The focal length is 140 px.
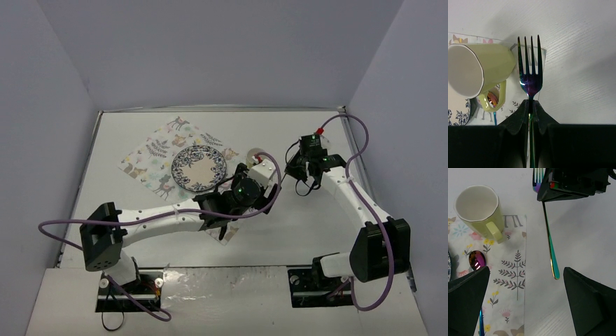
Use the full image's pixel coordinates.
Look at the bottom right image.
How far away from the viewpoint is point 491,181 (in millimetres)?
405

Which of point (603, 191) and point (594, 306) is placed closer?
point (594, 306)

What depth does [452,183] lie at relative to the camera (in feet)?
1.318

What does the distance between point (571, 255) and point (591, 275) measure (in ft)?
0.220

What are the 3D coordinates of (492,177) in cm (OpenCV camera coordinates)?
(-11.9, -22.3, 40.9)

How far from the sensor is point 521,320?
0.294 meters

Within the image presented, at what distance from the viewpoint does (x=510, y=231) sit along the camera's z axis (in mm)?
357

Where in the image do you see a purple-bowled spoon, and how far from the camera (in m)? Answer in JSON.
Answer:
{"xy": [476, 259], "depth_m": 0.310}

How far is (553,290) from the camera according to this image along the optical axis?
0.314 meters

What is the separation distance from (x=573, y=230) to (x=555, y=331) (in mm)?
244

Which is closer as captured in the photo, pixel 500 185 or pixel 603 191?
pixel 603 191

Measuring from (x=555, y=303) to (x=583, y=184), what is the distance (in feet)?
0.800

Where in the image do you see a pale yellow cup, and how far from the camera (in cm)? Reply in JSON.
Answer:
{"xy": [478, 204], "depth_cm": 29.0}

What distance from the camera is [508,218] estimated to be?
367 mm

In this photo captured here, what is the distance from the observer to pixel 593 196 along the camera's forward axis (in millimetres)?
392

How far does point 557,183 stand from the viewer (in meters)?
0.148

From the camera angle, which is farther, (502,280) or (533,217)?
(533,217)

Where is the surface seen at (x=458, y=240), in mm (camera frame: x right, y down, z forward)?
(-189, -30, 346)

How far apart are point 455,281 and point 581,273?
0.289m
